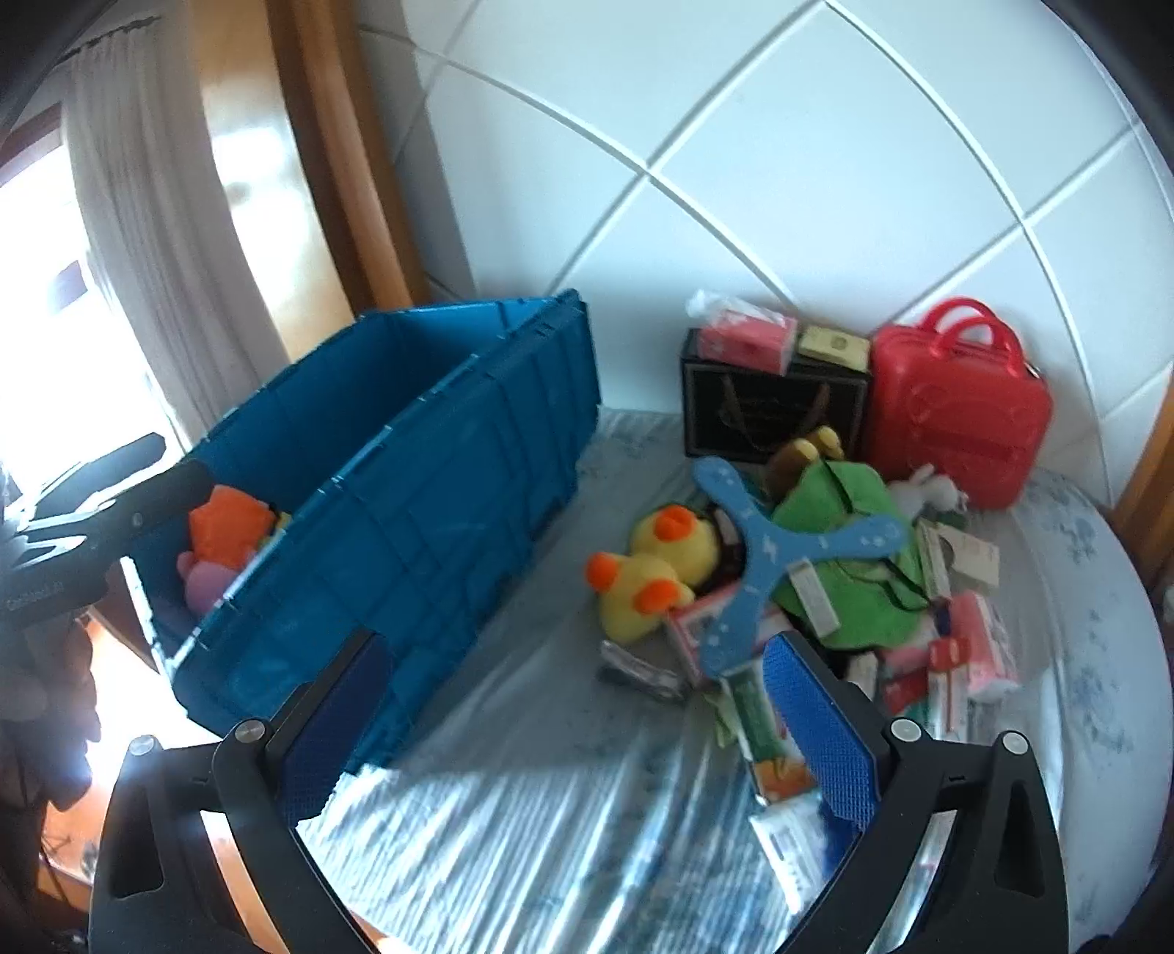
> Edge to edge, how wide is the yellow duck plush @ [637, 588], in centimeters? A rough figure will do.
9 cm
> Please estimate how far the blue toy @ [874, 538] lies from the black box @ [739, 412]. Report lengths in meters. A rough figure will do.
0.28 m
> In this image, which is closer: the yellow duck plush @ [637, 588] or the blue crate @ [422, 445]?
the blue crate
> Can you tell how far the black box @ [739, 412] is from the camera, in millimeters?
610 mm
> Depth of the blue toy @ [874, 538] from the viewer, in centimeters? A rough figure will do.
40 cm
